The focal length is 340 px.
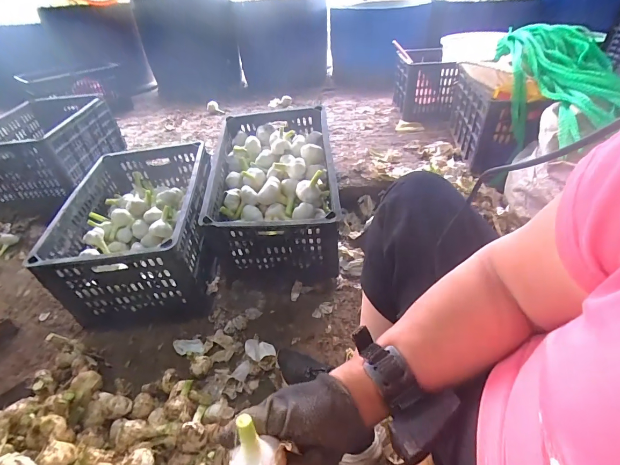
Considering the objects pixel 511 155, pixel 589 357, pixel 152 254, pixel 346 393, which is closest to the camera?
pixel 589 357

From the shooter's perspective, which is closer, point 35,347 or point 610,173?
point 610,173

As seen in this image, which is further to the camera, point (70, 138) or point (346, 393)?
point (70, 138)

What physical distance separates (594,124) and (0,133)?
1659 millimetres

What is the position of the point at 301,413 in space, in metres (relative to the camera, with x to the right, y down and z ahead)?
(-0.008, 0.161, 0.299)

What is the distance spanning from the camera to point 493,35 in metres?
1.56

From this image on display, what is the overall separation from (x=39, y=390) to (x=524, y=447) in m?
0.73

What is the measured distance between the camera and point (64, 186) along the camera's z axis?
104.7cm

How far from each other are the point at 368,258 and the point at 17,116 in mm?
1405

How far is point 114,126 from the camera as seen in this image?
1.30 m

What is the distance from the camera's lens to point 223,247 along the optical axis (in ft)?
2.53

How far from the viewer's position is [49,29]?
1818mm

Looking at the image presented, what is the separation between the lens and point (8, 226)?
109.8 cm

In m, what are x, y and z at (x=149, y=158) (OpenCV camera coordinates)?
(-0.451, -0.209, 0.944)

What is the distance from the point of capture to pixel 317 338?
731 millimetres

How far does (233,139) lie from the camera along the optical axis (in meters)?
0.95

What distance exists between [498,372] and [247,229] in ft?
1.69

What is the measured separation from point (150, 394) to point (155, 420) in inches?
2.18

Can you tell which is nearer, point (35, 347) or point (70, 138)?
point (35, 347)

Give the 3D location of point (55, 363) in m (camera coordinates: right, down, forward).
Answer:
(-0.536, 0.277, 0.707)

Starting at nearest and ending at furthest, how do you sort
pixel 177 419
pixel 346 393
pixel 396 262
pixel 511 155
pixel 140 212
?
pixel 346 393 < pixel 396 262 < pixel 177 419 < pixel 140 212 < pixel 511 155

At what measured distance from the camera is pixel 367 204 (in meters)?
1.05

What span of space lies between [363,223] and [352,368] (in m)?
0.76
